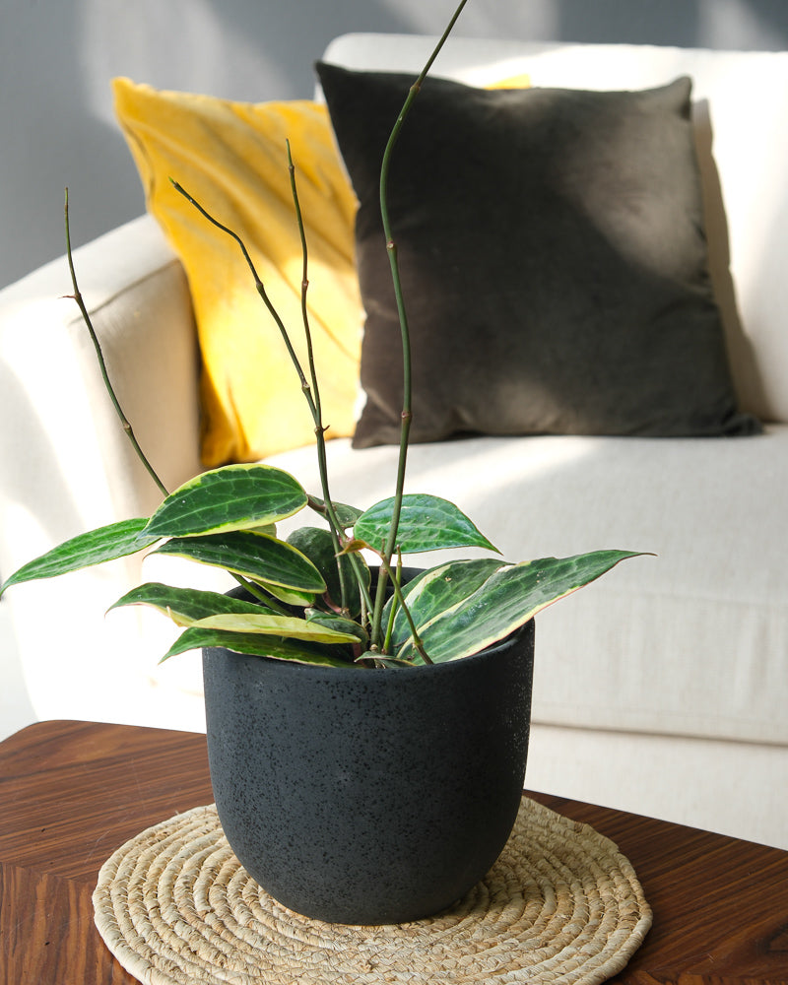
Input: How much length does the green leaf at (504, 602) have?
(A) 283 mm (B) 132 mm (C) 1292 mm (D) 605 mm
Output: (B)
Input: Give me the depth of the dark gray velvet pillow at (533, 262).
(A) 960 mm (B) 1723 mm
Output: (B)
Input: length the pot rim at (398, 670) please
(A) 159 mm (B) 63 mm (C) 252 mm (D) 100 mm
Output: (A)
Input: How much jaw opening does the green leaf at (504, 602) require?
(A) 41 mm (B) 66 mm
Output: (A)
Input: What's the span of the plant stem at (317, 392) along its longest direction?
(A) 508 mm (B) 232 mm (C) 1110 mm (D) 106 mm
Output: (B)
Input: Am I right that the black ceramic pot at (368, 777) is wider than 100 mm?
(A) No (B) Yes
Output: (B)
